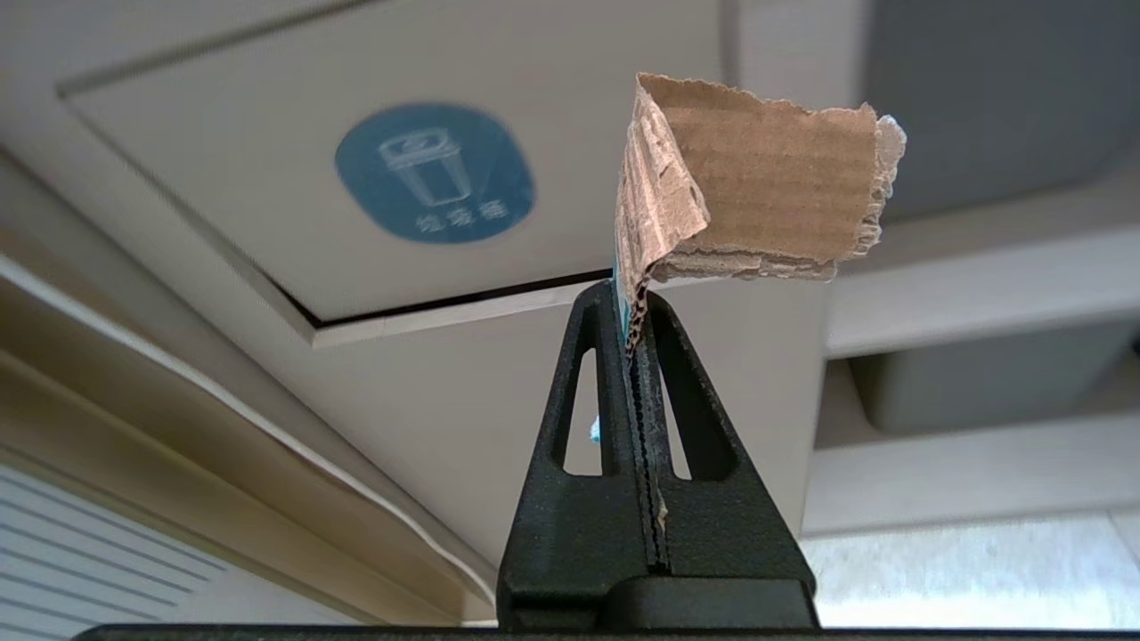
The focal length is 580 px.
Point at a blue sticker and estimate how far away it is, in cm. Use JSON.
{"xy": [433, 172], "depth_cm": 30.0}
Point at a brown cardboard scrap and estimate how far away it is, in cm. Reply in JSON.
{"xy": [753, 192], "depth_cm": 12.5}
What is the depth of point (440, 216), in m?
0.327
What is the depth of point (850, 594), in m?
0.701
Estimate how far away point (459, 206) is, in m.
0.321
